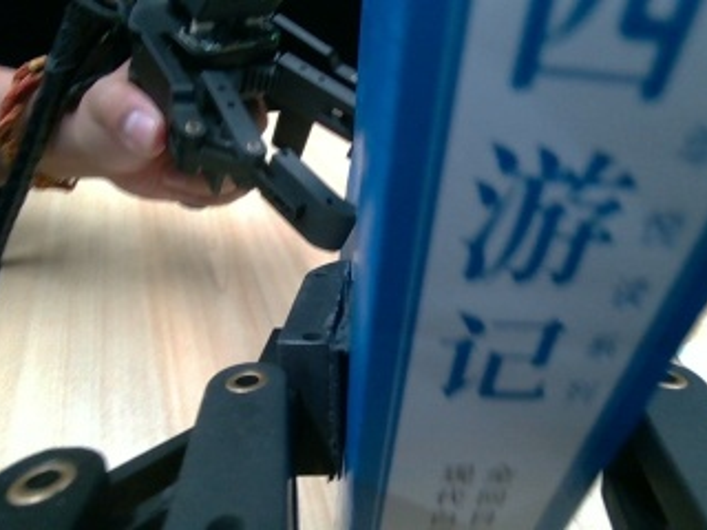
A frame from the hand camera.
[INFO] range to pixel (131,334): 0.275 m
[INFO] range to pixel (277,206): 0.193 m
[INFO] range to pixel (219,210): 0.386 m
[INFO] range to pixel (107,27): 0.213 m
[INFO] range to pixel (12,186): 0.278 m
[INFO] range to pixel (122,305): 0.294 m
